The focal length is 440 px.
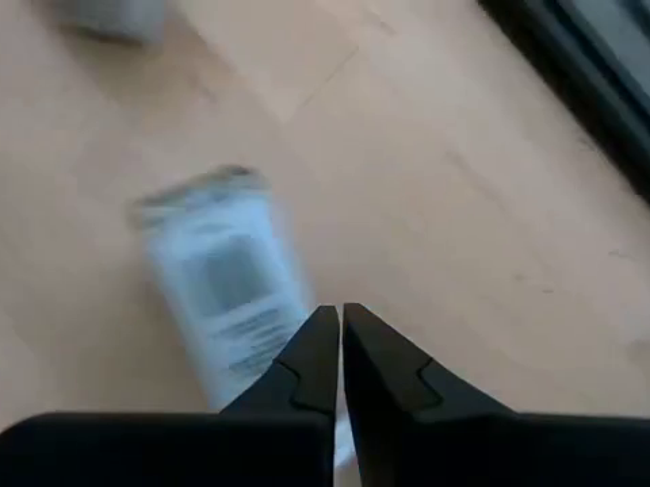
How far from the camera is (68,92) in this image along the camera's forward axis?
16.5 cm

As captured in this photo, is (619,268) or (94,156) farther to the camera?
(619,268)

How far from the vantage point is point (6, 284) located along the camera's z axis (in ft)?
0.52

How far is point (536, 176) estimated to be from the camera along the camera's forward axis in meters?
0.21

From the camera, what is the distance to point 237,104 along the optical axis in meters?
0.18

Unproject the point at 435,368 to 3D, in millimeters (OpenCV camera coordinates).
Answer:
(18, 20, 72)

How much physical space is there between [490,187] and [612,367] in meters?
0.11

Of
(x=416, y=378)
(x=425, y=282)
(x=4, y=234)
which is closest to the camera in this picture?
(x=416, y=378)

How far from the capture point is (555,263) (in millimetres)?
212

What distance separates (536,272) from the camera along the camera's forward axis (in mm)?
210

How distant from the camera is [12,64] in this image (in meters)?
0.16

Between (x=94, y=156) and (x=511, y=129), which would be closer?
(x=94, y=156)

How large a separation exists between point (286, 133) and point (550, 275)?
0.14 meters

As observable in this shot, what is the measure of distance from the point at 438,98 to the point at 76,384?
7.64 inches

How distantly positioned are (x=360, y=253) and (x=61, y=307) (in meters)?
0.12

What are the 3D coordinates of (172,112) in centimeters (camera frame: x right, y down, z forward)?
(-6.2, -5.3, 17.4)

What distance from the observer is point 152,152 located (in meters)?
0.17
